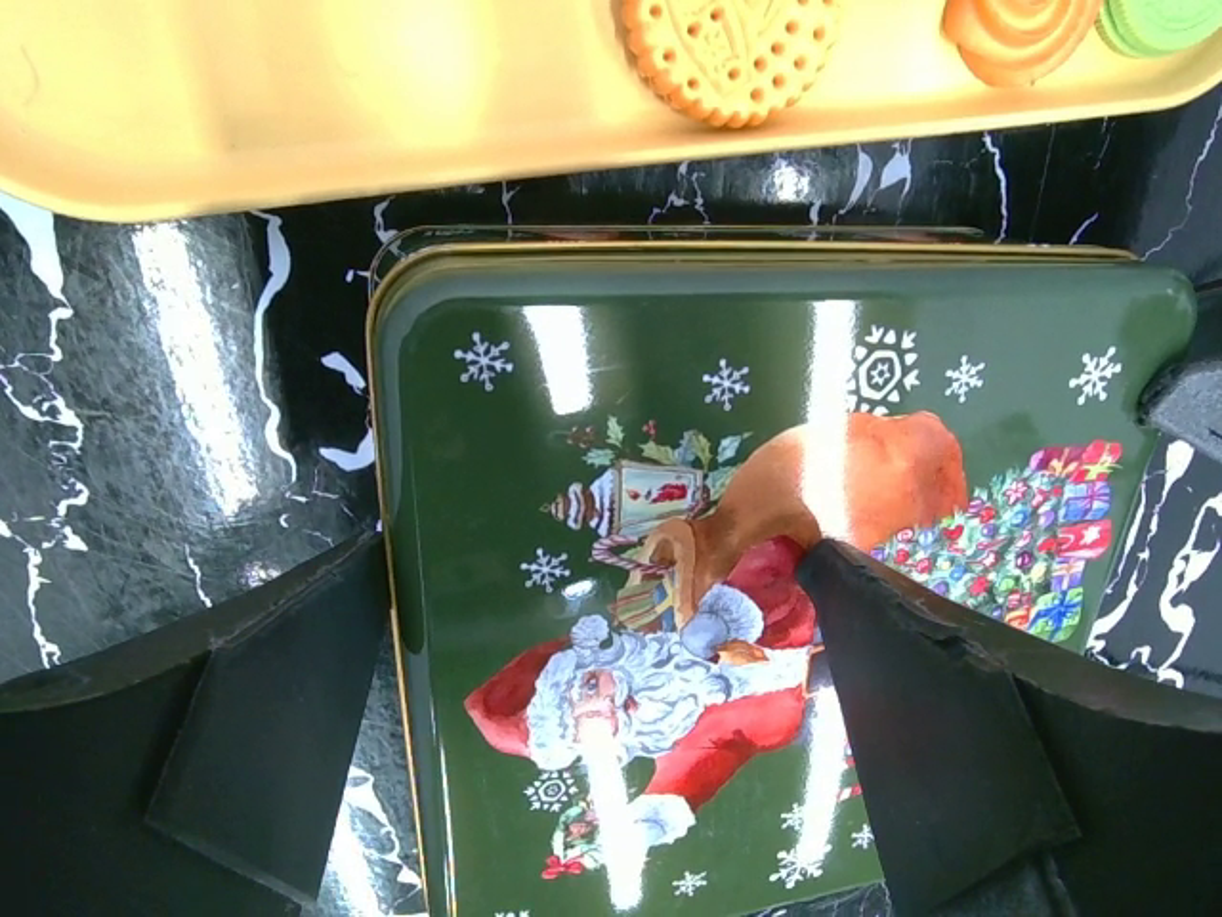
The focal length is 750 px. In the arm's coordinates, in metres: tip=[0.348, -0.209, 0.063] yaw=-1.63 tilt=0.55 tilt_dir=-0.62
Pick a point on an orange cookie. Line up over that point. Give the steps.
Orange cookie: pixel (728, 62)
Spot straight below the gripper: (604, 562)
Error right in the image ≈ 0.038 m
Error up in the image ≈ 0.093 m
Image right, in the arm's axes = (cos(yaw), sin(yaw)) = (cos(-1.63), sin(-1.63)) = (-0.059, -0.998)
Image up, in the arm's axes = (-sin(yaw), cos(yaw)) = (0.998, -0.059)
Move = error right * image right + error up * image up = 0.038 * (-0.059, -0.998) + 0.093 * (0.998, -0.059) = (0.091, -0.043) m
Goal = tip + move = (0.348, -0.209) + (0.091, -0.043) = (0.439, -0.252) m
Length of the move = sqrt(0.091^2 + (-0.043)^2) = 0.101 m
Lined up to begin with (within 0.02 m)? 0.101 >= 0.02, so no
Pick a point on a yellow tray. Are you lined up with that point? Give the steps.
Yellow tray: pixel (146, 109)
Spot straight below the gripper: (604, 562)
Error right in the image ≈ -0.075 m
Error up in the image ≈ 0.082 m
Image right, in the arm's axes = (cos(yaw), sin(yaw)) = (cos(-1.63), sin(-1.63)) = (-0.059, -0.998)
Image up, in the arm's axes = (-sin(yaw), cos(yaw)) = (0.998, -0.059)
Move = error right * image right + error up * image up = -0.075 * (-0.059, -0.998) + 0.082 * (0.998, -0.059) = (0.086, 0.070) m
Goal = tip + move = (0.348, -0.209) + (0.086, 0.070) = (0.434, -0.139) m
Length of the move = sqrt(0.086^2 + 0.070^2) = 0.111 m
Lined up (within 0.02 m)? 0.111 >= 0.02, so no
